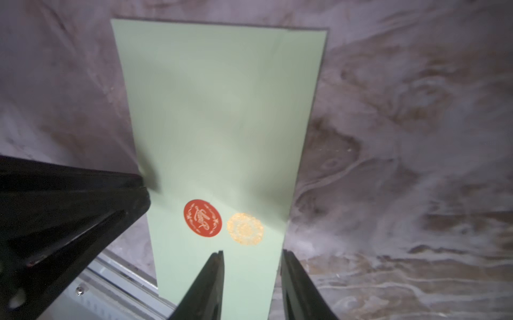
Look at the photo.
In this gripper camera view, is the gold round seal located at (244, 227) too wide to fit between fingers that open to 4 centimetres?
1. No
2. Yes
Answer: 1. No
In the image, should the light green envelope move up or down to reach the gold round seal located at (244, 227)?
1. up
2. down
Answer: 2. down
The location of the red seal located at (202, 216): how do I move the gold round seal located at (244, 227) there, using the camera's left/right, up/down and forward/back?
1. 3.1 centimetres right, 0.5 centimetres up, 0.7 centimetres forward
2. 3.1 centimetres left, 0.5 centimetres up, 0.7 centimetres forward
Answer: 2. 3.1 centimetres left, 0.5 centimetres up, 0.7 centimetres forward
